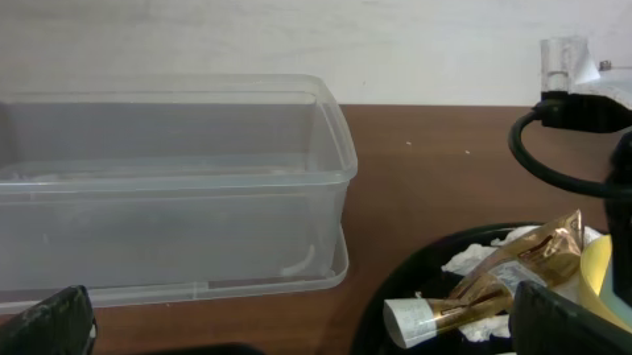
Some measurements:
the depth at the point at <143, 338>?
Roughly 0.280 m.
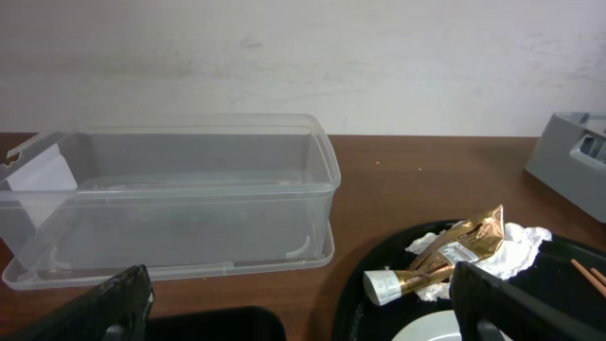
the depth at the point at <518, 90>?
Roughly 0.624 m.
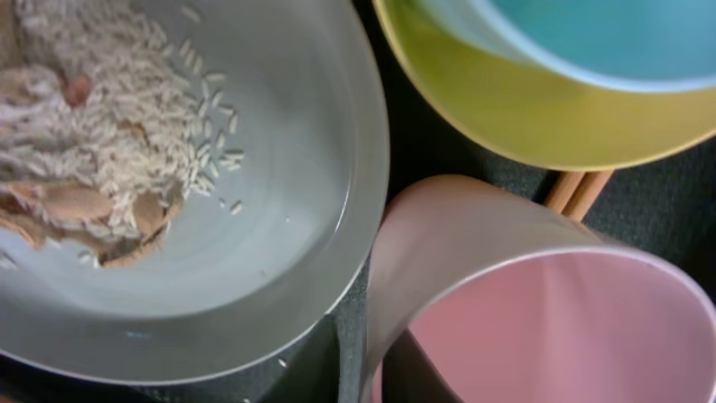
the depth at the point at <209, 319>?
Roughly 0.158 m.
